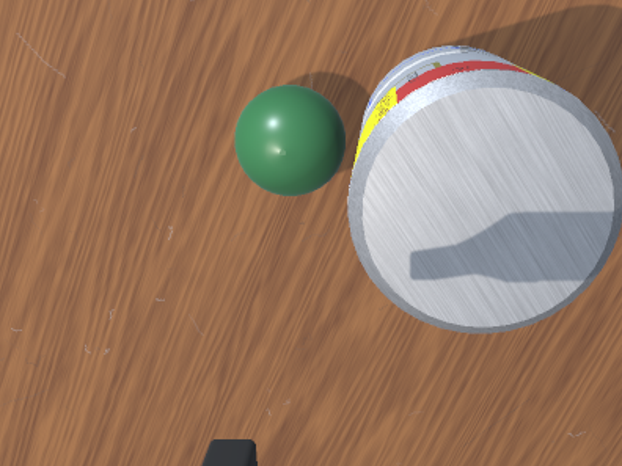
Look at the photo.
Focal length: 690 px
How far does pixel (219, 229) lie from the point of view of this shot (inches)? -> Around 12.0 in.
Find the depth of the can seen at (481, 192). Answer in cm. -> The can seen at (481, 192) sits about 17.6 cm away.
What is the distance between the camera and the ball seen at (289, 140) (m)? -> Roughly 0.246 m from the viewpoint.
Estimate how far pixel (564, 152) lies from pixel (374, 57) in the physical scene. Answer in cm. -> Approximately 12.2 cm.
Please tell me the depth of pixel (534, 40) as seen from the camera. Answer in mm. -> It's 266 mm away.
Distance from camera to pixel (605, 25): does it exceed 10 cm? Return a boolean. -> true
